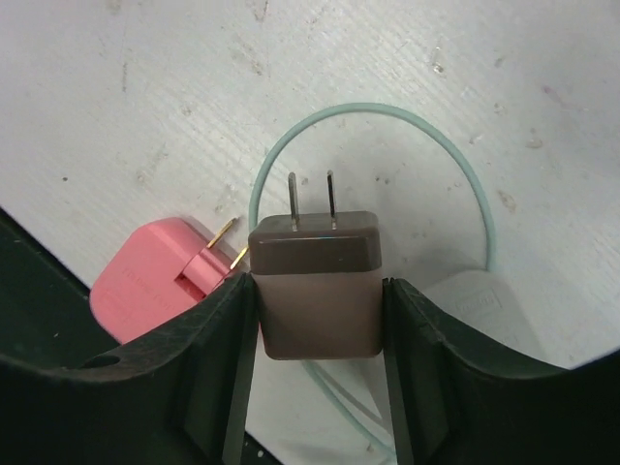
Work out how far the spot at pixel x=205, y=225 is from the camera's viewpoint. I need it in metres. 0.183 m
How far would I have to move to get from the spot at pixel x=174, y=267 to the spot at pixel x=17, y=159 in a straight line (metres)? 0.092 m
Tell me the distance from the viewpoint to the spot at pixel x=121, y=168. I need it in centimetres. 18.5 cm
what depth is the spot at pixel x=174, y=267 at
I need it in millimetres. 172 mm
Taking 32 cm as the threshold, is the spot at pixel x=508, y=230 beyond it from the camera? No
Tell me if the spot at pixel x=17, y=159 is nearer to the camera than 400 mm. Yes
